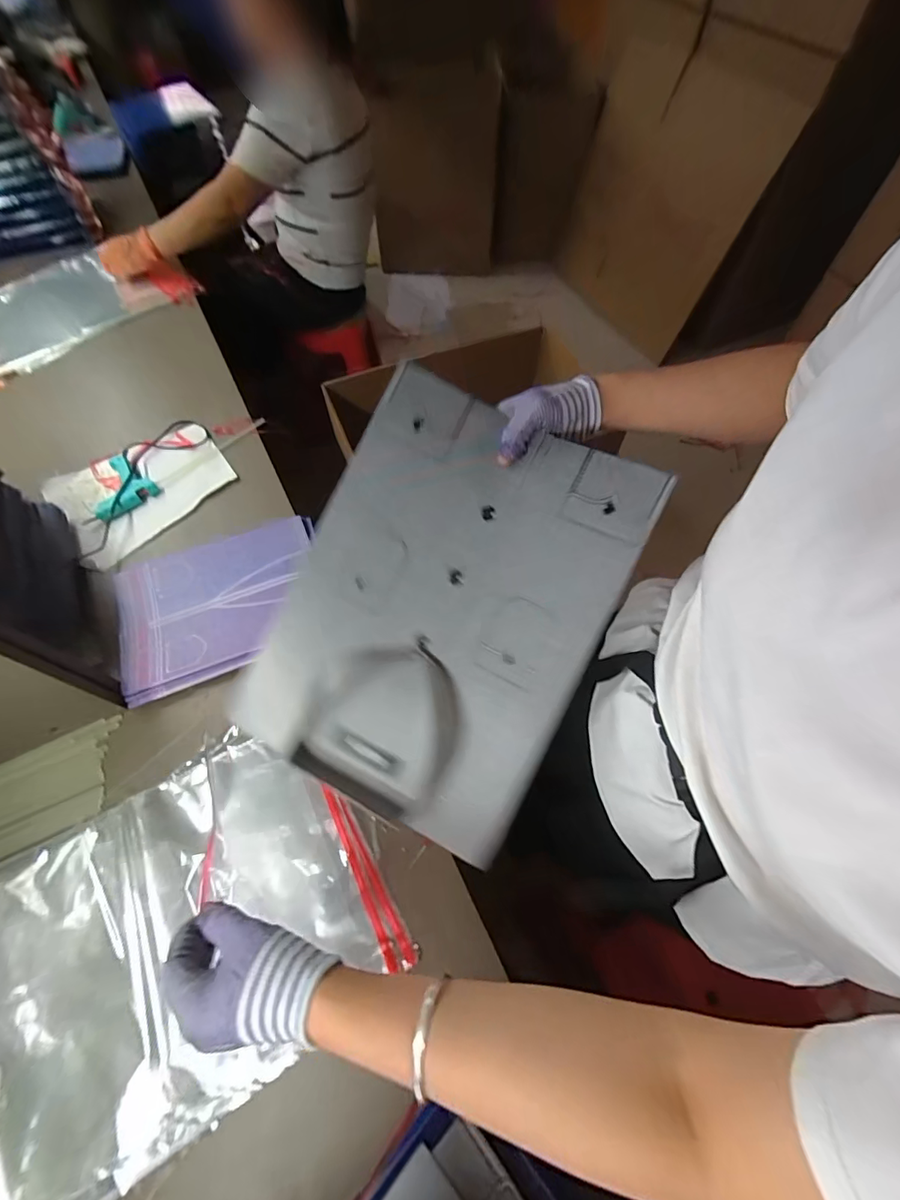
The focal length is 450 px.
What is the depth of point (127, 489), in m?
0.773
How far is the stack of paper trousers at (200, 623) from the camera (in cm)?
66.5
